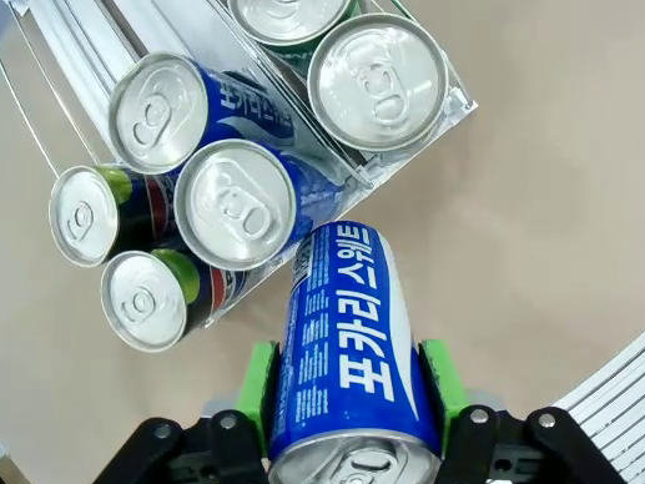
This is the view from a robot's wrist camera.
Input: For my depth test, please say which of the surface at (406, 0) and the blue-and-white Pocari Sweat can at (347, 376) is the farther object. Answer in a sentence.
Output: Ranking the surface at (406, 0) and the blue-and-white Pocari Sweat can at (347, 376) by depth, the farther comes out as the surface at (406, 0).
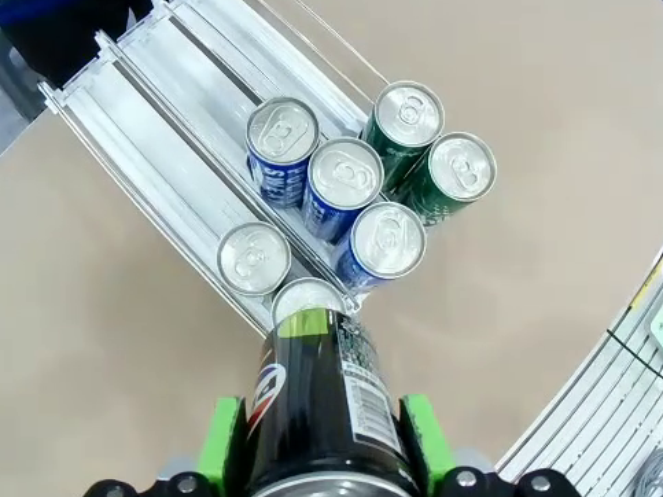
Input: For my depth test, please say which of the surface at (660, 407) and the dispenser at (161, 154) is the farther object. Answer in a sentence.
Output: Ranking the surface at (660, 407) and the dispenser at (161, 154) by depth, the farther comes out as the surface at (660, 407).
